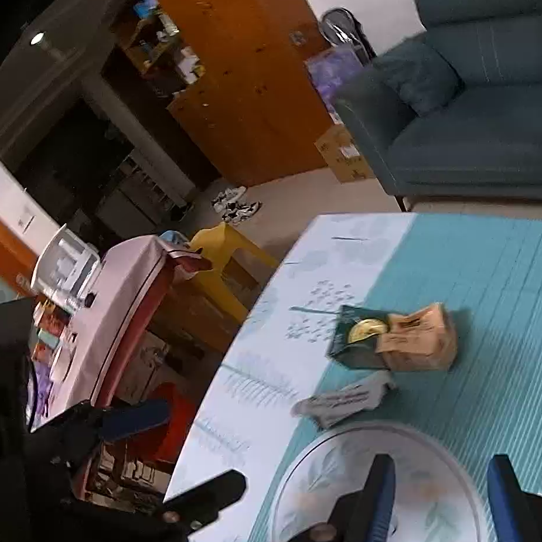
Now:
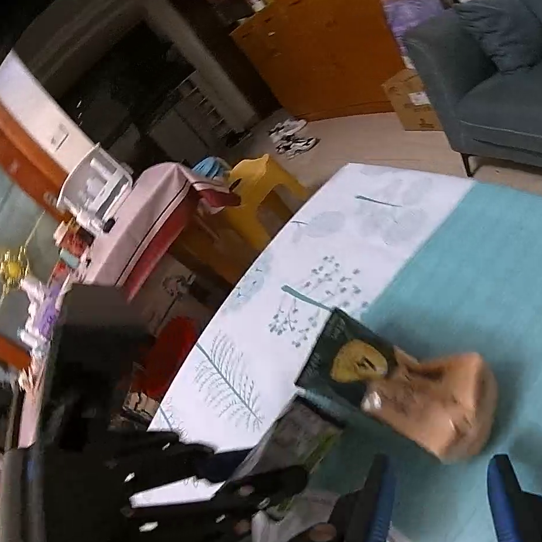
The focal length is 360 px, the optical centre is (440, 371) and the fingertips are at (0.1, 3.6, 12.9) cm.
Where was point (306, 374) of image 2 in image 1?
[334, 348]
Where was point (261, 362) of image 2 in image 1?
[286, 359]
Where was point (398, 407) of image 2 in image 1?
[400, 341]
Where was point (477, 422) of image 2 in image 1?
[449, 336]
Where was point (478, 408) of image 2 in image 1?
[447, 329]
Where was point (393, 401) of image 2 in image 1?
[395, 339]
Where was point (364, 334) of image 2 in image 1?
[368, 313]
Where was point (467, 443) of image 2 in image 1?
[445, 349]
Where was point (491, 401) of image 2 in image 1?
[453, 330]
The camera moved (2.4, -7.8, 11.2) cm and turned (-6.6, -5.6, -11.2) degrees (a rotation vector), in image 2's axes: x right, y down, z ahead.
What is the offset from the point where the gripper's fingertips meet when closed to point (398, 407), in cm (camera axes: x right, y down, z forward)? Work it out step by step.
Same point in image 1: (400, 341)
Lens distortion: small
With the camera's turn undone = (400, 341) rotated by (6.6, 5.6, 11.2) degrees = (446, 295)
Parallax in y = 295 - 407 = -112 px
Pixels from centre = 295 - 371 = -76 px
Depth = (focal length · move down - pixels from centre · move ahead) / parallax = (360 · (-7.8) - (-76) · 11.2) / (-112) = (-2808 - (-851.2)) / (-112) = -1956.8 / (-112) = 17.5 cm
Right of the camera = (x - centre x) · depth / focal length = (398 - 440) · 17.5 / 360 = -2.0 cm
Down from the camera = (y - centre y) · depth / focal length = (407 - 371) · 17.5 / 360 = 1.8 cm
From the fingertips = (right, down, depth) - fingertips = (-2.0, 1.8, 17.5) - (0.1, 3.6, 12.9) = (-2.1, -1.8, 4.6) cm
Is that point where the fingertips would close? no
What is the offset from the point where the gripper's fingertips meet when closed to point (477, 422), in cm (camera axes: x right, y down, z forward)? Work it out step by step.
Same point in image 1: (449, 336)
Lens distortion: small
With the camera's turn undone = (449, 336) rotated by (6.6, 5.6, 11.2) degrees = (496, 299)
Parallax in y = 299 - 422 = -123 px
Pixels from centre = 299 - 371 = -72 px
Depth = (focal length · move down - pixels from centre · move ahead) / parallax = (360 · (-7.8) - (-72) · 11.2) / (-123) = (-2808 - (-806.4)) / (-123) = -2001.6 / (-123) = 16.3 cm
Right of the camera = (x - centre x) · depth / focal length = (477 - 440) · 16.3 / 360 = 1.7 cm
Down from the camera = (y - centre y) · depth / focal length = (422 - 371) · 16.3 / 360 = 2.3 cm
From the fingertips = (right, down, depth) - fingertips = (1.7, 2.3, 16.3) - (0.1, 3.6, 12.9) = (1.6, -1.3, 3.4) cm
Is that point where the fingertips would close? no
